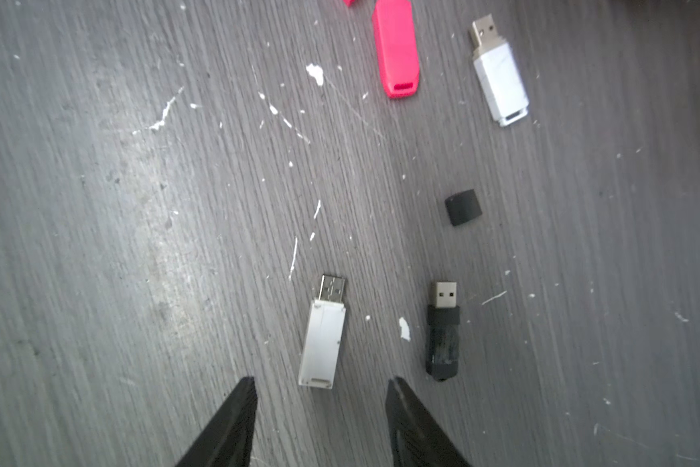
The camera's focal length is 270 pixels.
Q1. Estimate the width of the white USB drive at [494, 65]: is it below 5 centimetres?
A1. yes

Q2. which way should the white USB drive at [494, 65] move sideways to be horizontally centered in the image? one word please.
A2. left

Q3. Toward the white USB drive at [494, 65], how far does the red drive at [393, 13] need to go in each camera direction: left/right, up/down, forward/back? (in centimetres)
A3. 5.7 right, 1.9 down, 0.9 forward

